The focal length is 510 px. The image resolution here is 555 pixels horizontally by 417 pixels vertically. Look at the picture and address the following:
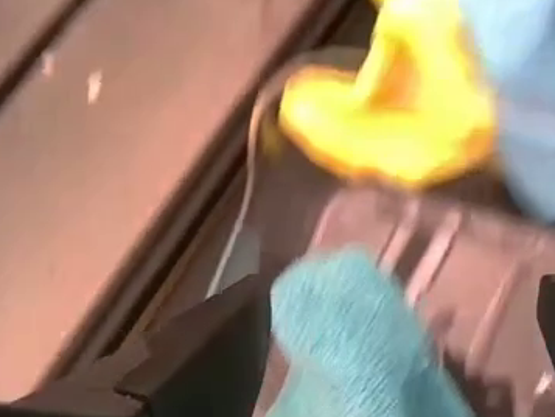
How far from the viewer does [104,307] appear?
28.9 centimetres

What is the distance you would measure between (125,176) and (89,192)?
0.096m

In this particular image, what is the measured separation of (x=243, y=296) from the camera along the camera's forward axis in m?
0.093

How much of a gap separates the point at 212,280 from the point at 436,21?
0.183 meters

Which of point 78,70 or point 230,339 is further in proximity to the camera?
point 78,70

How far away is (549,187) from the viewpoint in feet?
0.795

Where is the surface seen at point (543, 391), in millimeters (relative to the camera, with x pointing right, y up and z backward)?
(130, -90, -228)

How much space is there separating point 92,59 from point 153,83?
205mm

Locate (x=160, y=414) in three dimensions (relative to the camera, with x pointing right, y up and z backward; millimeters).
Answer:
(-14, -25, -63)

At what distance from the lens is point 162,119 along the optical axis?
1341mm

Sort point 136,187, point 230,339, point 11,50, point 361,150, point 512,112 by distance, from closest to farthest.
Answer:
point 230,339 < point 512,112 < point 361,150 < point 136,187 < point 11,50

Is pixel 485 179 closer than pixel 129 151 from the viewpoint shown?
Yes

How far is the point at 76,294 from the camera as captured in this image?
1.249 m

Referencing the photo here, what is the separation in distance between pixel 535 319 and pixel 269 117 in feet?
0.607

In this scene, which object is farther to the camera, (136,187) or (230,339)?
(136,187)

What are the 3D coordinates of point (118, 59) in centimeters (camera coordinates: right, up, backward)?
(-41.4, 39.6, -144.1)

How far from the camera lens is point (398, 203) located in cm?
27.9

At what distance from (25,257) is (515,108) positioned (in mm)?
1306

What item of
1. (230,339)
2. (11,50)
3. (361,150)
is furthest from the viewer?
(11,50)

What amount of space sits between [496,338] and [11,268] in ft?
4.295

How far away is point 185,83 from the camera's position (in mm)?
1357

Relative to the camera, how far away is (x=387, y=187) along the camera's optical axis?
282 millimetres

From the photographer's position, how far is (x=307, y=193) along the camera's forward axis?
0.296 m
